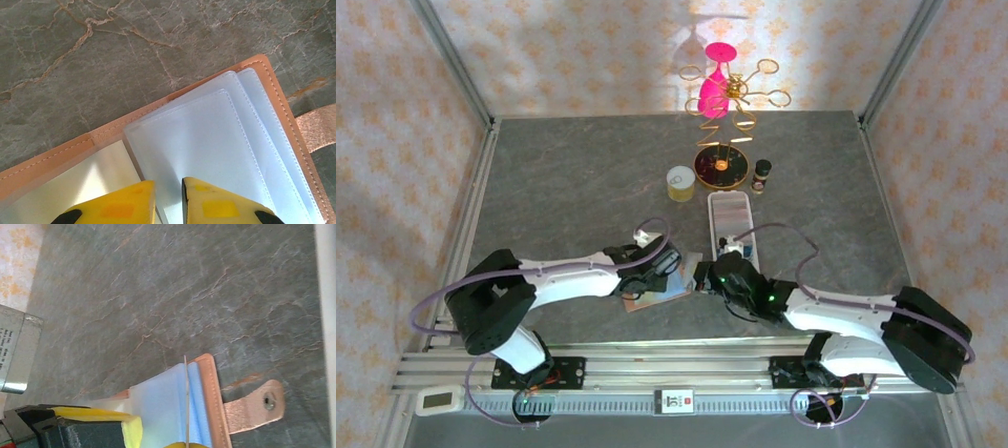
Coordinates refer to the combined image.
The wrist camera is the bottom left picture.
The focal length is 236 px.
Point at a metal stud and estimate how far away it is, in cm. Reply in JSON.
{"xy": [269, 401], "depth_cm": 15.1}
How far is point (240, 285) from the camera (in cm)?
18.4
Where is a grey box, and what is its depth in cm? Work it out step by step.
Pixel: (13, 344)
Opposite edges: (19, 310), (19, 393)
Span in pixels = 393 - 310 = 83 px
Real span ≈ 4.3 cm
Distance from the camera = focal length × real span / span in pixels = 236 × 4.3 / 83 = 12.2 cm
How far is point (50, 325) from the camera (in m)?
0.432
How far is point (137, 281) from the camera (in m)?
0.278
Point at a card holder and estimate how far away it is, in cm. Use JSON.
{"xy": [211, 399], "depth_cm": 17.8}
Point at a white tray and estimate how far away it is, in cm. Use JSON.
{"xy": [328, 344], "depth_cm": 9.8}
